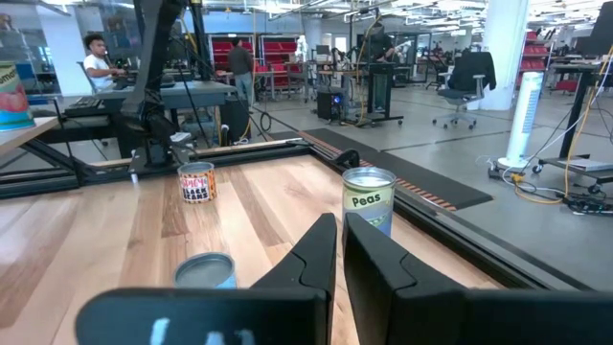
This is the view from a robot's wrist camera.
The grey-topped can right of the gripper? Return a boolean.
False

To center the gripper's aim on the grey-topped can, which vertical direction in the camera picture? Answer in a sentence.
Shift down.

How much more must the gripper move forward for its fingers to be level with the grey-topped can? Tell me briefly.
0.196 m ahead.

